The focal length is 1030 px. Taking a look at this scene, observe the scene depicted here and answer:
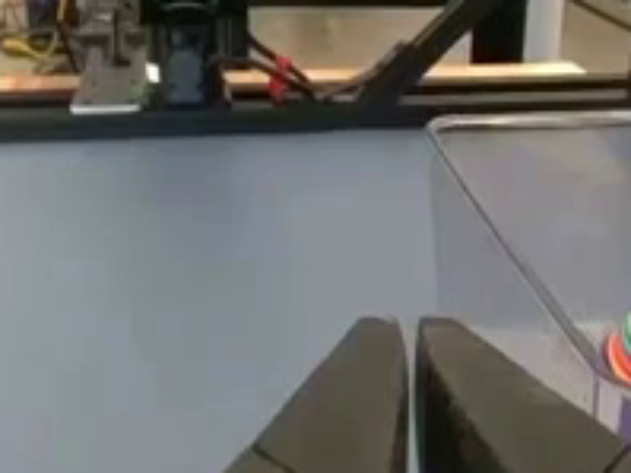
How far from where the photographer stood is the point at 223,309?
20.07 inches

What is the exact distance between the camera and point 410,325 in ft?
1.61

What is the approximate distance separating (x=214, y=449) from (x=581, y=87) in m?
0.52

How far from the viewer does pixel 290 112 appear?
2.460 ft

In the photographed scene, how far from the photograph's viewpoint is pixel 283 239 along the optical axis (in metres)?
0.58

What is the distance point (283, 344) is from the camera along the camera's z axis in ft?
1.57

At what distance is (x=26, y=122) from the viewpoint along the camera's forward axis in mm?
733

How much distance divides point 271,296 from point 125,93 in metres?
0.30

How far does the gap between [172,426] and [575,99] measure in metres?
0.48

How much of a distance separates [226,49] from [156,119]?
76 millimetres

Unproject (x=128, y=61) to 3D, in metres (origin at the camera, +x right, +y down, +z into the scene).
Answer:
(-0.149, -0.139, 0.814)

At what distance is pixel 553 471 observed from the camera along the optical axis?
0.07 metres

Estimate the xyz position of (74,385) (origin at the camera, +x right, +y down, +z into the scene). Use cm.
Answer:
(-10.4, 6.4, 44.6)

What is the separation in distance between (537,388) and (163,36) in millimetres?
671

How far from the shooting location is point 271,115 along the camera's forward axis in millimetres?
748

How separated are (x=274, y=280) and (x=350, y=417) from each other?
456 millimetres

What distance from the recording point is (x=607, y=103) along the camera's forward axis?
2.550ft

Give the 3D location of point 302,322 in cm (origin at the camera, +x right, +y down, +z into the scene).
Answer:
(-0.6, 4.1, 49.7)
